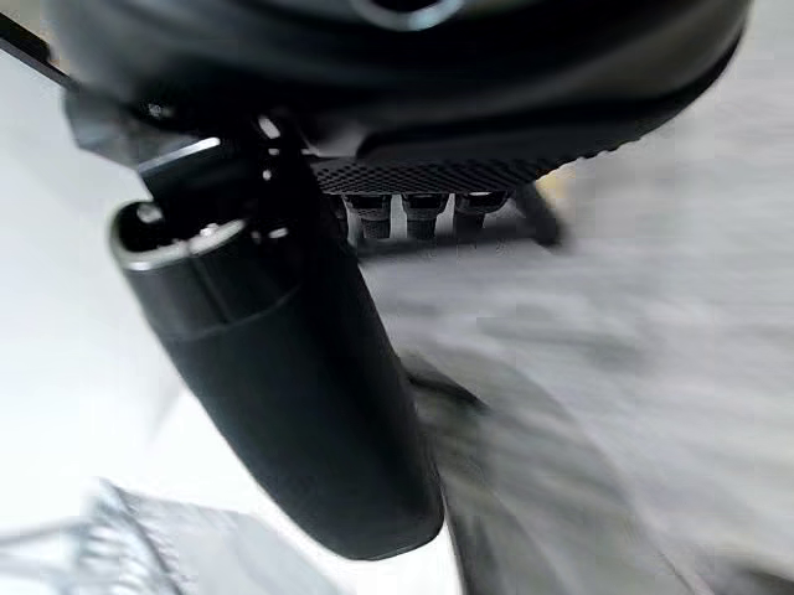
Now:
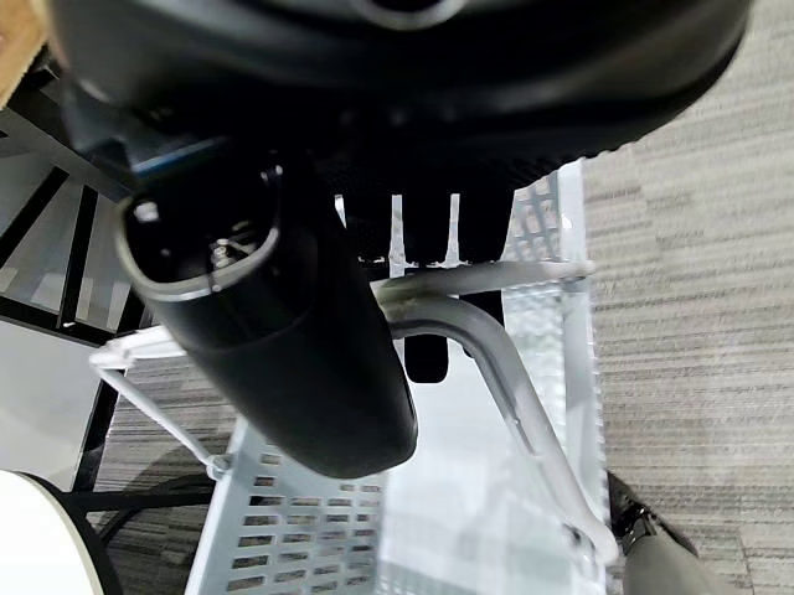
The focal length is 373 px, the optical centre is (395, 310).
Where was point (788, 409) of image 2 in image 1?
out of view
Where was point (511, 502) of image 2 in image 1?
out of view
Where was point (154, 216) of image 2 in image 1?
on the gripper
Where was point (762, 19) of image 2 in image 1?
out of view
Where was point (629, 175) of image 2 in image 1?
out of view
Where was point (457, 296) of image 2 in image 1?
moved
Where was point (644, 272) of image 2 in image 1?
out of view
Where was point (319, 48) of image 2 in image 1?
on the gripper
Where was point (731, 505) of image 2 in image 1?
out of view
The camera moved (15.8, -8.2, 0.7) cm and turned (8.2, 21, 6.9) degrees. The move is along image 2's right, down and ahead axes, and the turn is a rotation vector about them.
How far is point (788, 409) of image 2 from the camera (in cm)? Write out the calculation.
In image 1: out of view, so can't triangulate
Depth ≈ 47.2 cm
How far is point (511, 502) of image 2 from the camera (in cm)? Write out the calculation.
In image 1: out of view, so can't triangulate
Depth ≈ 35.4 cm
